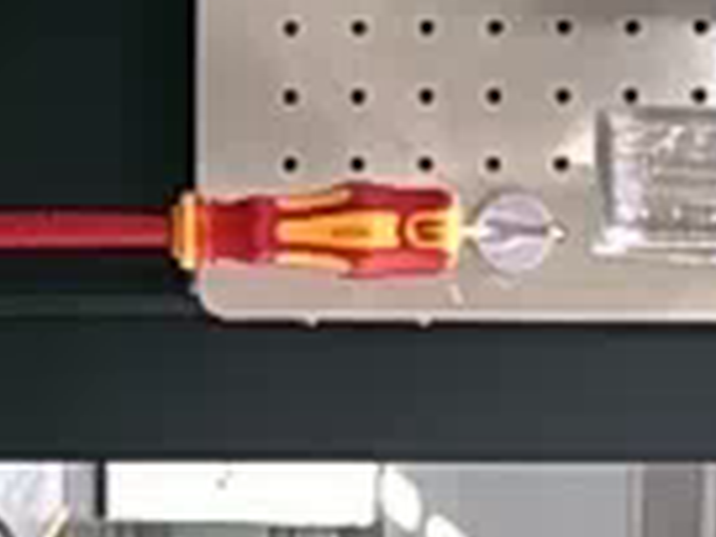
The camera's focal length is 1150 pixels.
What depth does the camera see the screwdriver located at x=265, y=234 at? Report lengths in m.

The screwdriver located at x=265, y=234 has a depth from the camera of 0.395 meters.

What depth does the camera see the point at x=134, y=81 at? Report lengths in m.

The point at x=134, y=81 has a depth from the camera of 0.534 meters.

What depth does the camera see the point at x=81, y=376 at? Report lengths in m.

The point at x=81, y=376 has a depth from the camera of 0.517 meters.

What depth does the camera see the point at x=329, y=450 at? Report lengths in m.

The point at x=329, y=450 has a depth from the camera of 0.528 meters.

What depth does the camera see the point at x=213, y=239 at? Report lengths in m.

The point at x=213, y=239 has a depth from the camera of 0.394 meters.

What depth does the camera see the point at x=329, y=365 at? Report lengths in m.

The point at x=329, y=365 has a depth from the camera of 0.525 meters.

